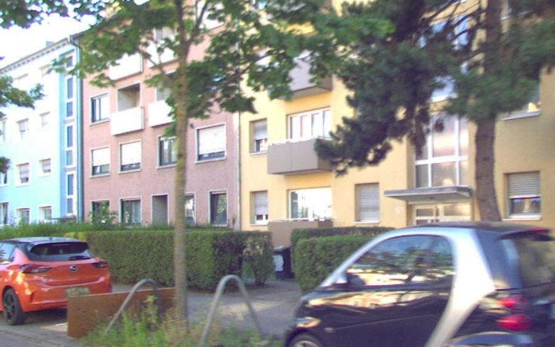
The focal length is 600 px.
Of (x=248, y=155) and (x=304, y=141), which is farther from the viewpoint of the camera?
(x=248, y=155)

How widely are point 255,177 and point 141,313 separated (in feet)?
49.6

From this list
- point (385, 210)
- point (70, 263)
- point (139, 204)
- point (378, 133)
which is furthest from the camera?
point (139, 204)

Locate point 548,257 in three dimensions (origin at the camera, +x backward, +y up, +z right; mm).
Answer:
(-4476, -622, 2093)

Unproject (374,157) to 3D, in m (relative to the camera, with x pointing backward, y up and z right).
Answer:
(-13.64, 0.35, 2.23)

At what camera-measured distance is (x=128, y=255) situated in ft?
52.5

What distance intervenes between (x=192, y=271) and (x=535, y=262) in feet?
35.0

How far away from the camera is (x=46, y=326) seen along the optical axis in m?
10.2

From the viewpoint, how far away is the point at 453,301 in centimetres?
450

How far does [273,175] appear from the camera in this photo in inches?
869

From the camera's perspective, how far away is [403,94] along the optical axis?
10.6 metres

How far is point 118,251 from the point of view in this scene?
16.4 metres

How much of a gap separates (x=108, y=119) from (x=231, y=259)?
20.7m

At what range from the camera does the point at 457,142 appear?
59.0 feet

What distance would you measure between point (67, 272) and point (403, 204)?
11194 mm

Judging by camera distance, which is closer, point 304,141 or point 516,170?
point 516,170

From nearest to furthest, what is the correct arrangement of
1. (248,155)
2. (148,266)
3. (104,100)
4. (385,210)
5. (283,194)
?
1. (148,266)
2. (385,210)
3. (283,194)
4. (248,155)
5. (104,100)

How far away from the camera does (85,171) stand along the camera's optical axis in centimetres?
3423

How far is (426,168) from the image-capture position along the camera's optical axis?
19.4 meters

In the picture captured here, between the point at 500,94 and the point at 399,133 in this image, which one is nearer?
the point at 500,94

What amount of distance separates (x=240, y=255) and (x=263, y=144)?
34.0 ft

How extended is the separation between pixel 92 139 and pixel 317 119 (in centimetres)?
1629

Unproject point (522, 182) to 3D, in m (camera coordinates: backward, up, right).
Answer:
(-16.22, -0.22, 6.76)
